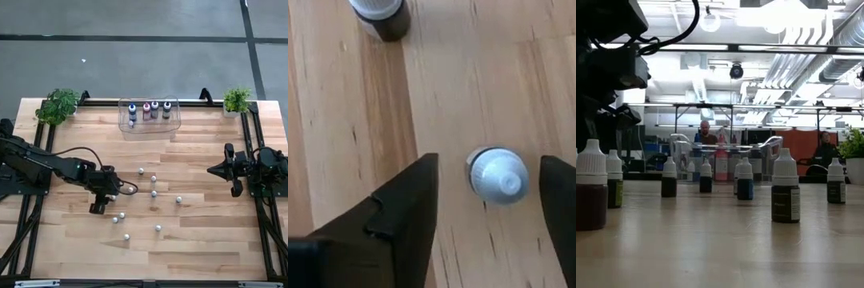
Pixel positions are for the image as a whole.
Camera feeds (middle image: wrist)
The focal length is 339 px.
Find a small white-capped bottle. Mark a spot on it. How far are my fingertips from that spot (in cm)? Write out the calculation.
Where the fingertips would meet: at (496, 173), depth ≈ 11.0 cm
Small white-capped bottle: at (496, 174), depth ≈ 9.6 cm
Ahead = object depth - fingertip depth = 9.6 - 11.0 = -1.4 cm
Right of the fingertips ≈ -0.1 cm
Down from the fingertips ≈ -0.2 cm
Straight-line distance = √(ahead² + right² + down²) = √((-1.4)² + (-0.1)² + (-0.2)²) = 1.4 cm
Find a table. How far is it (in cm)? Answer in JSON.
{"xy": [473, 59], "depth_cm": 14.4}
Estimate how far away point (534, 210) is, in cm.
13.9
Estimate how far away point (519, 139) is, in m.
0.142
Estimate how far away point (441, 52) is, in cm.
14.4
